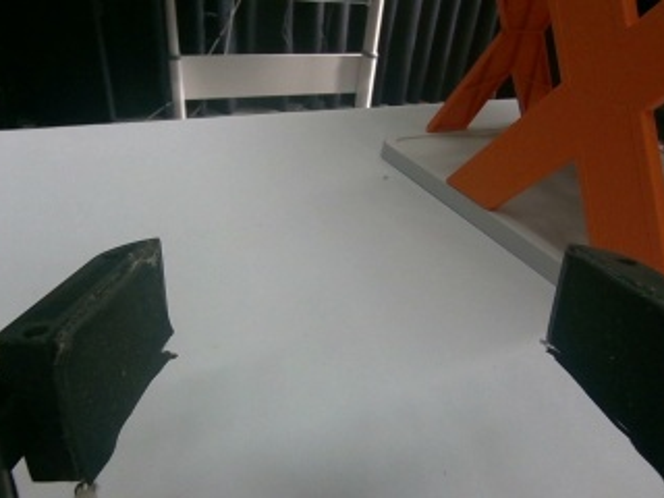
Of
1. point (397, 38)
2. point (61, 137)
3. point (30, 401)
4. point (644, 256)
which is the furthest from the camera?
point (397, 38)

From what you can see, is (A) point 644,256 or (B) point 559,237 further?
(B) point 559,237

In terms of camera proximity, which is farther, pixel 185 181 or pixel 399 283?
pixel 185 181

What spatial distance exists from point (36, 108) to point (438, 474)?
5.432 feet

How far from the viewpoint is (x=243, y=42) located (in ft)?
5.665

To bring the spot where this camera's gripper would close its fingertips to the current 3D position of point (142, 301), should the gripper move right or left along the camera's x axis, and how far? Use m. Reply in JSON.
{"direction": "left", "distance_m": 0.043}

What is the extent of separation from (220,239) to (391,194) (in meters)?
0.117

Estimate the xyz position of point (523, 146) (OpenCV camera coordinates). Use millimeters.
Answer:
(95, -51, 226)

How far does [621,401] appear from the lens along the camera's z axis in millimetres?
81

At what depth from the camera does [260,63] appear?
1.552 metres

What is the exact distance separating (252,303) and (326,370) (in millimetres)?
46

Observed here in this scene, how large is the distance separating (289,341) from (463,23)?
2.474m

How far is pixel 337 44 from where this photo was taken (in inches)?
75.40

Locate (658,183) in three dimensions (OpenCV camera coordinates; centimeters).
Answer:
(12.8, -2.6, 18.0)

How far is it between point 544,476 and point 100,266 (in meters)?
0.139

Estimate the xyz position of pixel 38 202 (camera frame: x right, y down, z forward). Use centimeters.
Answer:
(-16.1, -2.6, 23.9)

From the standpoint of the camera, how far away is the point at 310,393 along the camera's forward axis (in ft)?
0.509

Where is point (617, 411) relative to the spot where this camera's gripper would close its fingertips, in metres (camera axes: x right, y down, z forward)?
(0.045, 0.023, -0.031)

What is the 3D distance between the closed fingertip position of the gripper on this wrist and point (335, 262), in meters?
0.107

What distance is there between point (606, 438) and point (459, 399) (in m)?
0.049

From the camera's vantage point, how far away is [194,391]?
0.495 ft

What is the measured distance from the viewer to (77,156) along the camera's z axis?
0.290m

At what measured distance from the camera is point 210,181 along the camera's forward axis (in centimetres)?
27.7

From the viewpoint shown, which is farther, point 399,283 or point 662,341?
point 399,283

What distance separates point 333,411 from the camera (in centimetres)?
15.0

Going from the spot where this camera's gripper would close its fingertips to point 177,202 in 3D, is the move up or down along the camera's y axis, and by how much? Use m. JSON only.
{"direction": "up", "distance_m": 0.033}

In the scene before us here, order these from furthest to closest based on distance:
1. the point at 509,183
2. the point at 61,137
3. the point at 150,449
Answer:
1. the point at 61,137
2. the point at 509,183
3. the point at 150,449
